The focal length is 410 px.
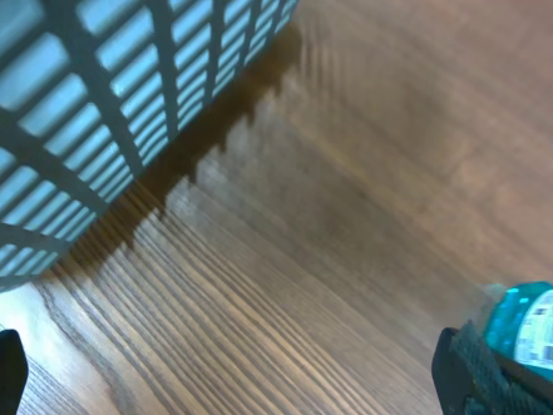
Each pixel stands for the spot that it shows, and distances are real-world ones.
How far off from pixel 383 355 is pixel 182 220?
0.187 m

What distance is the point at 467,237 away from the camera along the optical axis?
0.352 metres

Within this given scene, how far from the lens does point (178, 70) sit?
20.6 cm

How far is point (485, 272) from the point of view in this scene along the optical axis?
1.141ft

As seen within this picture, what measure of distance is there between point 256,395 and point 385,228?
0.166 metres

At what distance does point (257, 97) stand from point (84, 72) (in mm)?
229

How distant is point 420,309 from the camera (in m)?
0.333

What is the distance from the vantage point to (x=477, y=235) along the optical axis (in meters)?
0.354

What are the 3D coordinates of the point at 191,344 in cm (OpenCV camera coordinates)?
(-6.5, 10.3, 30.1)

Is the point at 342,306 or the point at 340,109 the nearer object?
the point at 342,306

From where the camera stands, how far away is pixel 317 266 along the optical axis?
32.8cm

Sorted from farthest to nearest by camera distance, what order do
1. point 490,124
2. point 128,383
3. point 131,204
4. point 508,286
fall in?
1. point 490,124
2. point 508,286
3. point 131,204
4. point 128,383

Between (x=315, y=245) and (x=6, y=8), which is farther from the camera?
(x=315, y=245)

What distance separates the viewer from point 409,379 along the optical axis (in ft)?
1.045

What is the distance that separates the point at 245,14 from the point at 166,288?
0.659 feet

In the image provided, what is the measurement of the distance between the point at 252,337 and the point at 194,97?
0.594 feet

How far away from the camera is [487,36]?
15.91 inches

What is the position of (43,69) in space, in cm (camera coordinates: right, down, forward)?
(-7.2, -4.3, 11.8)

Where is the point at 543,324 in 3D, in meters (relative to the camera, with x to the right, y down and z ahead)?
(0.172, 0.076, 0.282)

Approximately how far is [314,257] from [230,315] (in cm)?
8.0

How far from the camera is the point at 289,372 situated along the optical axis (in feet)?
1.005

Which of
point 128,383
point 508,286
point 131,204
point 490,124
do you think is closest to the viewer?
point 128,383
